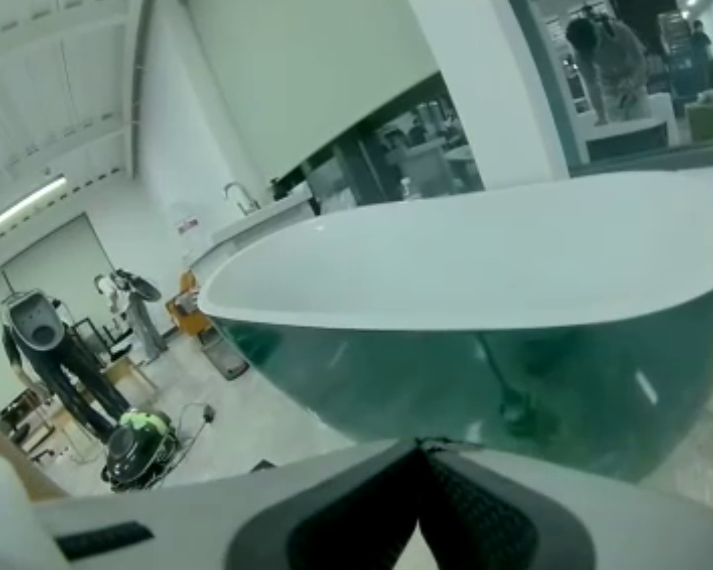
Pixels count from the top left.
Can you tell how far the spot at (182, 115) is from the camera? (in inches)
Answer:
Approximately 80.4 inches
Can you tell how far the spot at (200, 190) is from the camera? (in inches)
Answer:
Approximately 97.2 inches
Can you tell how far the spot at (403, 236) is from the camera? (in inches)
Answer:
Approximately 39.4 inches
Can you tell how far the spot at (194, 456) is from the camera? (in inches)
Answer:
Approximately 52.4 inches
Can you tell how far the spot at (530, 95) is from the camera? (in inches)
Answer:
Approximately 23.6 inches
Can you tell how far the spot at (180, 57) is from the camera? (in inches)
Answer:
Approximately 65.8 inches
